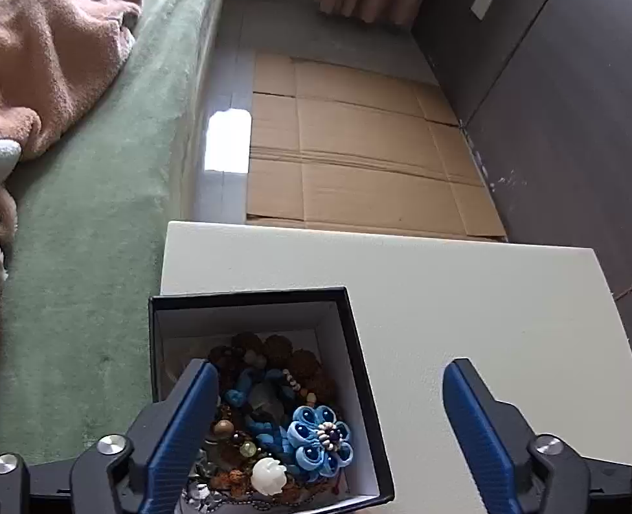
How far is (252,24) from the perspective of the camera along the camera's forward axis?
125.5 cm

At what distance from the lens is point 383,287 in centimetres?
28.4

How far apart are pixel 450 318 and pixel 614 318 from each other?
214 millimetres

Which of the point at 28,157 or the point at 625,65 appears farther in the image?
the point at 625,65

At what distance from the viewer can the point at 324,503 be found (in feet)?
0.598

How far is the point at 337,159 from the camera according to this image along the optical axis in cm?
97.5

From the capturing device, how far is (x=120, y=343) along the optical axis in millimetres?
219

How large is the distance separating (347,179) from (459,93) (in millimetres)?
600

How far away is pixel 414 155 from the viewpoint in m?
1.057

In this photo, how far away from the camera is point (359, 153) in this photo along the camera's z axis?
1.006 metres

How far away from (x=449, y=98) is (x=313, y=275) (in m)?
1.223

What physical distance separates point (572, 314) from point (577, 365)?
5.2 cm

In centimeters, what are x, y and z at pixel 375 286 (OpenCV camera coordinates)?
(4.2, 2.1, 28.2)

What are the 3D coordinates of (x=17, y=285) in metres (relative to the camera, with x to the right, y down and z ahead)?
(-0.199, 0.019, 0.212)

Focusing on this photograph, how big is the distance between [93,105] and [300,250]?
0.238 metres

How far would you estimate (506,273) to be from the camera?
0.322 metres

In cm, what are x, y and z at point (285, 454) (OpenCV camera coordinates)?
(-1.5, 9.4, 17.4)

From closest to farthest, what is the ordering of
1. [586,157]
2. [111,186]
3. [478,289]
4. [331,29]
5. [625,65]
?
1. [111,186]
2. [478,289]
3. [625,65]
4. [586,157]
5. [331,29]

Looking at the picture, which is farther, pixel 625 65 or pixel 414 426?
pixel 625 65

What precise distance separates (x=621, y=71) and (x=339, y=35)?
3.437 ft

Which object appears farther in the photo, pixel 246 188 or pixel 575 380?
pixel 246 188

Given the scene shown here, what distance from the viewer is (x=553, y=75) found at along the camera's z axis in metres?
0.788

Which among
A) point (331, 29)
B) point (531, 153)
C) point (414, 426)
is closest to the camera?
point (414, 426)
